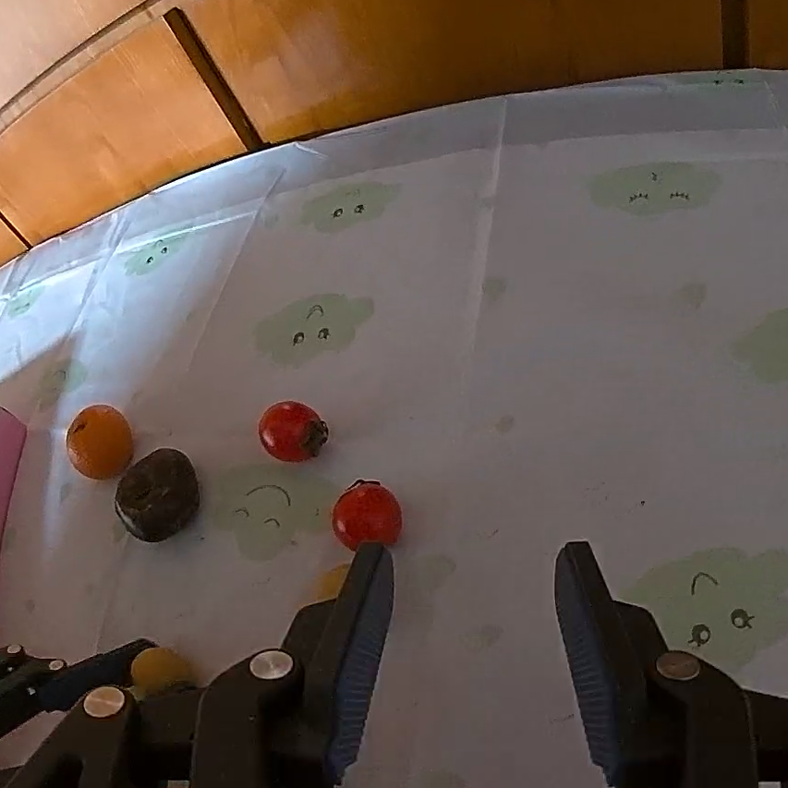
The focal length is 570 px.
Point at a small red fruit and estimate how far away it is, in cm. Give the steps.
Pixel: (292, 433)
Opposite edges: (273, 456), (309, 407)
Apparent span = sqrt((309 - 273)**2 + (456 - 407)**2) = 61 px
Real span ~ 2.6 cm
Depth = focal length * real span / apparent span = 570 * 2.6 / 61 = 24.3 cm
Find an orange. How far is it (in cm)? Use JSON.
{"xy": [97, 438], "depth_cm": 24.4}
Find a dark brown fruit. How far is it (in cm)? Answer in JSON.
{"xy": [159, 488], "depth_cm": 22.4}
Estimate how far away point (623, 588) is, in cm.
17.9
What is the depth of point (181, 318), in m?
0.316
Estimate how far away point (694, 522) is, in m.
0.184
